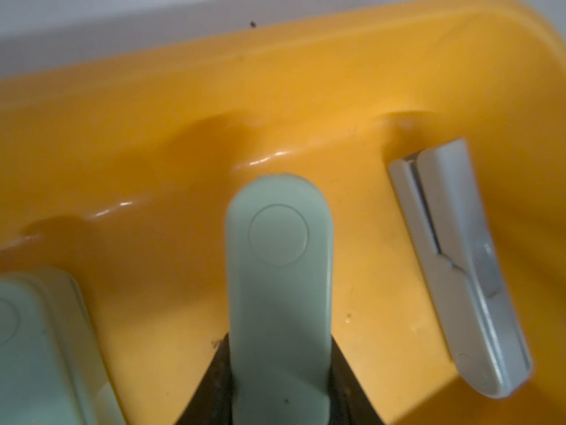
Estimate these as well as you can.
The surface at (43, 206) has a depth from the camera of 101 millimetres.
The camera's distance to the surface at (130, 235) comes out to 120 millimetres.
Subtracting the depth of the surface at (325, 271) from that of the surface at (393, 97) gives 62 millimetres.
